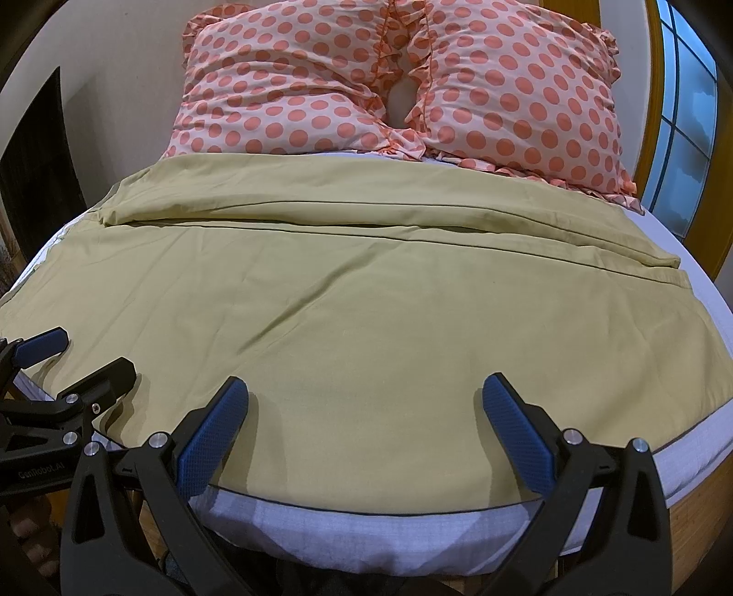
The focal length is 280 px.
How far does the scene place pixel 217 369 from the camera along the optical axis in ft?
0.39

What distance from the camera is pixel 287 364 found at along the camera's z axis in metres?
0.12

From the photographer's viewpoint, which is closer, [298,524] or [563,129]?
[298,524]

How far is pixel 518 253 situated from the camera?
0.19 metres

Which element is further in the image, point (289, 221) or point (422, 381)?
point (289, 221)

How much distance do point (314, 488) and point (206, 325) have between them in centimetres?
10.3

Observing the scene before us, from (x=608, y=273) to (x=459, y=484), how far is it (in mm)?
213

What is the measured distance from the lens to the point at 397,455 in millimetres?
94

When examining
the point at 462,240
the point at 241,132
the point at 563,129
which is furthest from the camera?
the point at 241,132

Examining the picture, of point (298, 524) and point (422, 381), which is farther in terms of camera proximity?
point (422, 381)

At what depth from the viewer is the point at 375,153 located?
14.82 inches

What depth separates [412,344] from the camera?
0.434ft

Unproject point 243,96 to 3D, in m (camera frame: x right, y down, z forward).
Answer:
(-0.208, -0.340, 0.352)

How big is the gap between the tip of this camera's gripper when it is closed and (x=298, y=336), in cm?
4.0

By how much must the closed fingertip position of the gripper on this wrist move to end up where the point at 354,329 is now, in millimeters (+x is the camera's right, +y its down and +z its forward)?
(-7, -22, 10)

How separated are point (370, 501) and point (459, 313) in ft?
0.34

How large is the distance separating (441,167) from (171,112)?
0.70 meters

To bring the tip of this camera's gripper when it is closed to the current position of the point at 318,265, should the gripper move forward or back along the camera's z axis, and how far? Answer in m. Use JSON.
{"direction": "forward", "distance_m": 0.046}

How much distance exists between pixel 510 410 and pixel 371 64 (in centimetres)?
54.7

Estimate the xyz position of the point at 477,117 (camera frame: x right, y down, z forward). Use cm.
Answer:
(15.5, -25.6, 31.6)

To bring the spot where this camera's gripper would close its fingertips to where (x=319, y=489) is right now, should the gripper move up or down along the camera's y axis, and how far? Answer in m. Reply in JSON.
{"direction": "down", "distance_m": 0.032}

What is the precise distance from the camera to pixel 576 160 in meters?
0.30

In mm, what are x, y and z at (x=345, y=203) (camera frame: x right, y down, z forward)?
(-17, -74, 211)

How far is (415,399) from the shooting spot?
4.40 inches

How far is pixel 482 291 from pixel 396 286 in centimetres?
5.2

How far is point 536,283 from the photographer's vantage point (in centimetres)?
16.5

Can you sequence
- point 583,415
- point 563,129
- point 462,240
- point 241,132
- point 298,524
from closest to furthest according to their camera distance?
1. point 298,524
2. point 583,415
3. point 462,240
4. point 563,129
5. point 241,132
